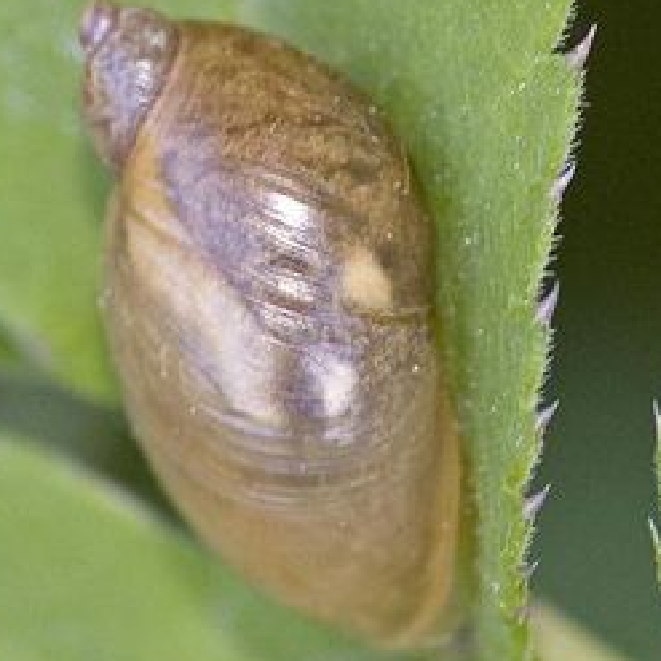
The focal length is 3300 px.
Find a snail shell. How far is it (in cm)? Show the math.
Pixel: (279, 317)
Opposite edges: (151, 12), (386, 643)
Apparent span = √((386 - 151)² + (643 - 12)²) = 673 px
Actual span ≈ 1.4 cm
Depth = focal length × actual span / apparent span = 3300 × 1.4 / 673 = 6.9 cm
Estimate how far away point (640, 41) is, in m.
0.090
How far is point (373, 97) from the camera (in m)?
0.072
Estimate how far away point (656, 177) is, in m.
0.091
